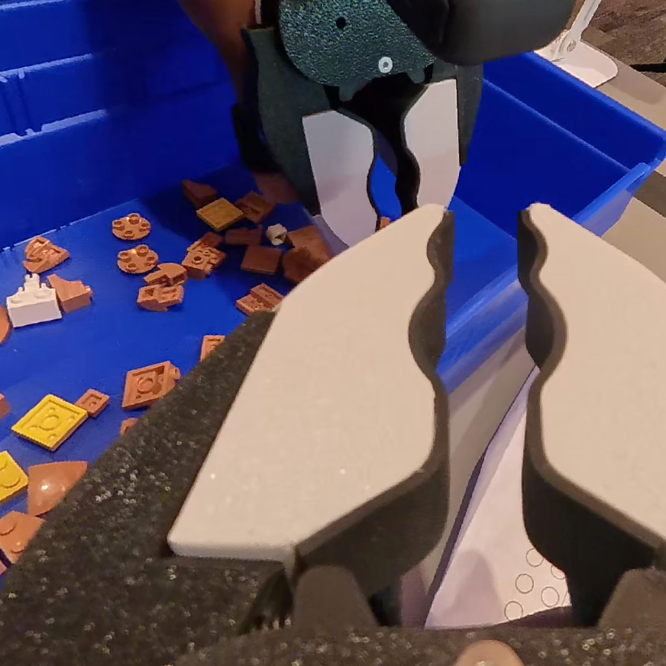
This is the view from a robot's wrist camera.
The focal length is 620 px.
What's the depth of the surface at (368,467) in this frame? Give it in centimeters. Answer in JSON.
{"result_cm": 7.5}
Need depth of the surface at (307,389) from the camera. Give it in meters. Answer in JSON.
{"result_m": 0.086}
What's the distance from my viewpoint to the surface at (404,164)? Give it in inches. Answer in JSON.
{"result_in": 10.1}
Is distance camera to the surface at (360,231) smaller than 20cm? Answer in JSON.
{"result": false}
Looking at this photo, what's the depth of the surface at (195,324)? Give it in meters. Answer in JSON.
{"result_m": 0.293}
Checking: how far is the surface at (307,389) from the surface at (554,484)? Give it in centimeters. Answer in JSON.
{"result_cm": 3.4}
